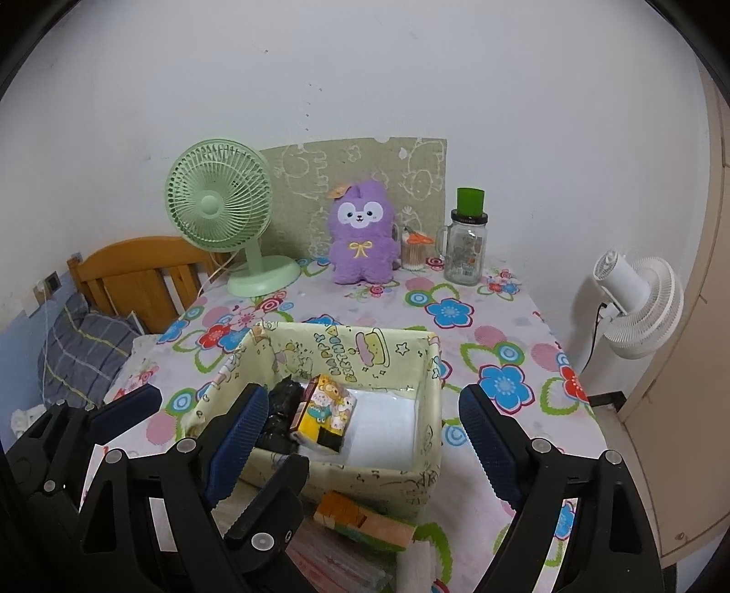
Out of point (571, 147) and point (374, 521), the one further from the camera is point (571, 147).
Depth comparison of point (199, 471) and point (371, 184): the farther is point (371, 184).
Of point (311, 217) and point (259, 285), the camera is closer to point (259, 285).
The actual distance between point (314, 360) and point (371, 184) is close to 0.431 metres.
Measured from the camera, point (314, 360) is 0.312 metres away.
